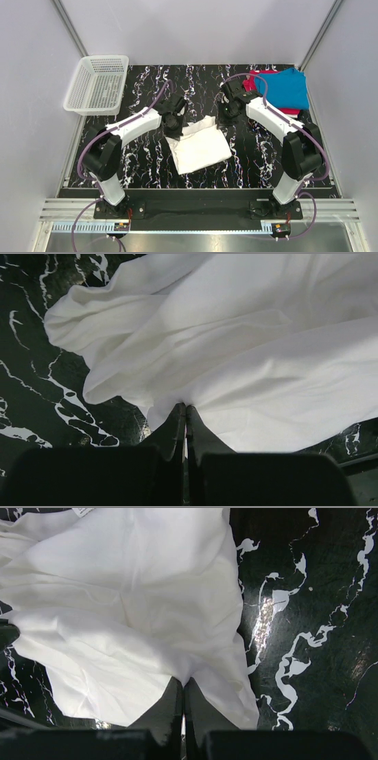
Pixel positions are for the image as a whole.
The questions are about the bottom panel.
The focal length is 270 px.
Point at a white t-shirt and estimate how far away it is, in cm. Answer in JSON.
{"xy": [129, 596], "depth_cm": 22.4}
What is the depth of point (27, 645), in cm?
23.6
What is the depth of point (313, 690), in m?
0.235
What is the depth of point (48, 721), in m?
0.391
